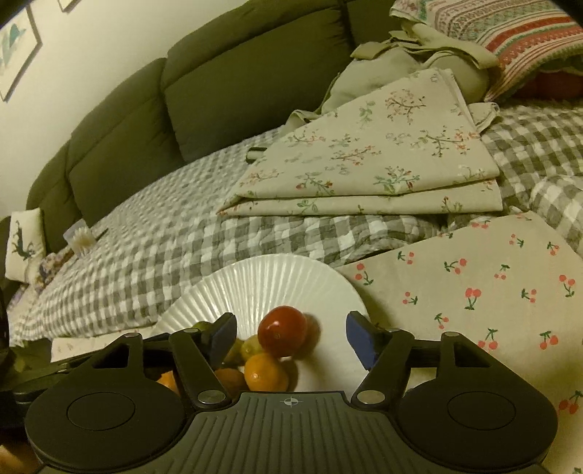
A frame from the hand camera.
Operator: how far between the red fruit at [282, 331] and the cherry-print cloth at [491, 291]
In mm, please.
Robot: Around 150 mm.
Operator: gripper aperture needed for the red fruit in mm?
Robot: It measures about 34 mm.
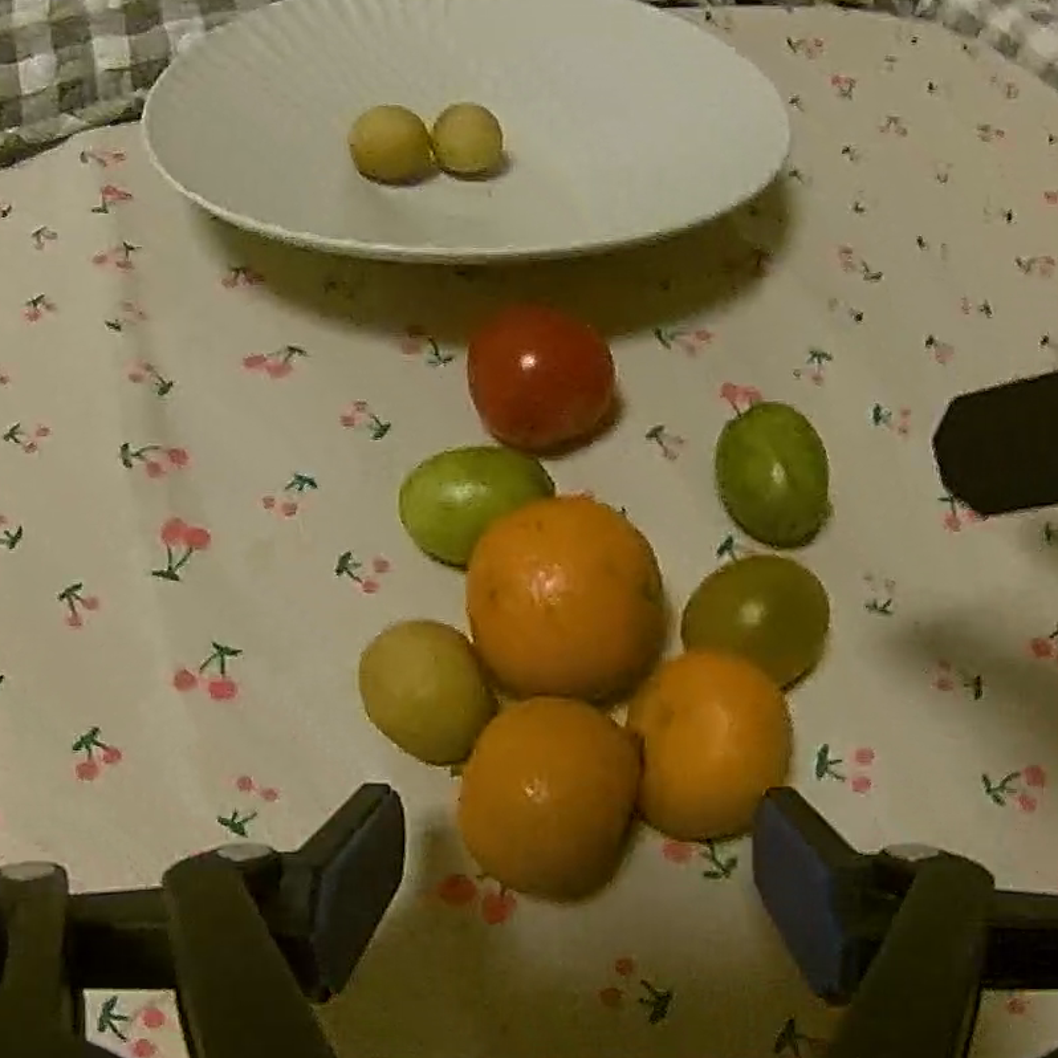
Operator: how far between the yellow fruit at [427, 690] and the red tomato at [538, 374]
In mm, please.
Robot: Around 89 mm.
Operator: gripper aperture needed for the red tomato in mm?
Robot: It measures about 37 mm.
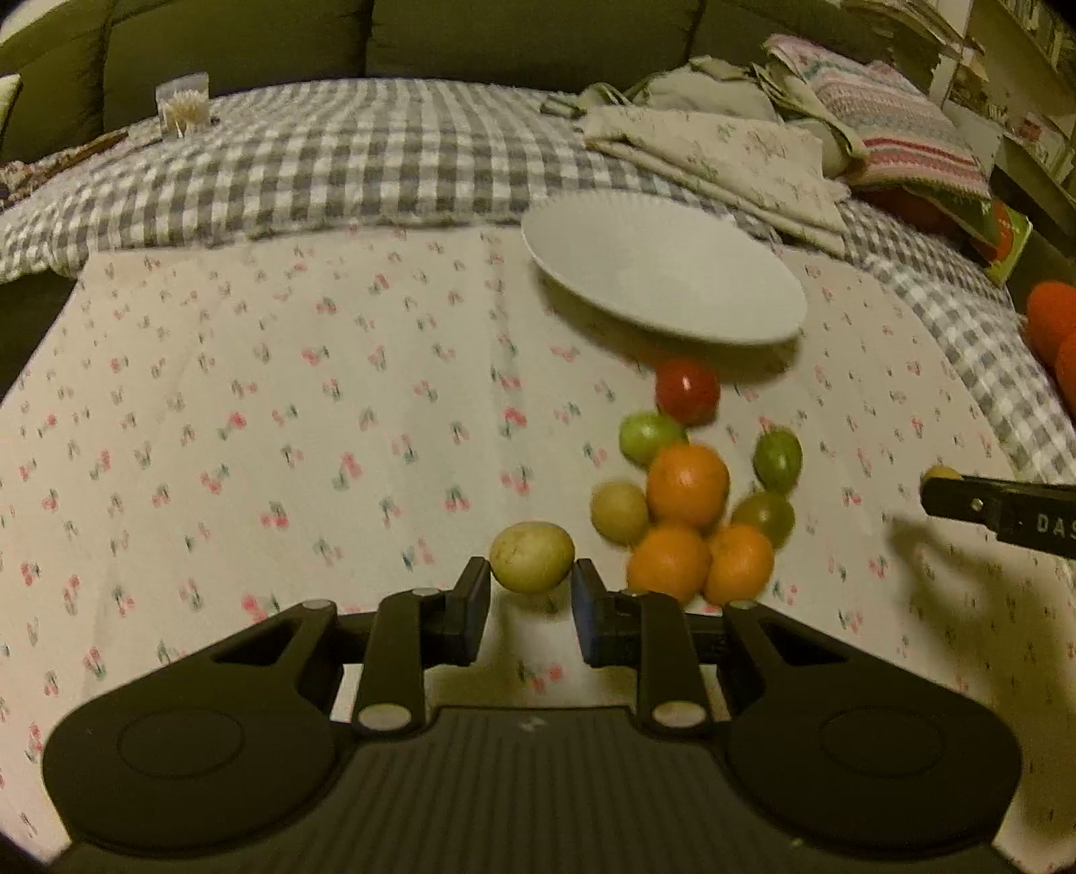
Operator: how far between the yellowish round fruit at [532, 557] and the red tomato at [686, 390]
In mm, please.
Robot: Around 153 mm.
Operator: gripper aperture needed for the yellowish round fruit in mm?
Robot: It measures about 26 mm.
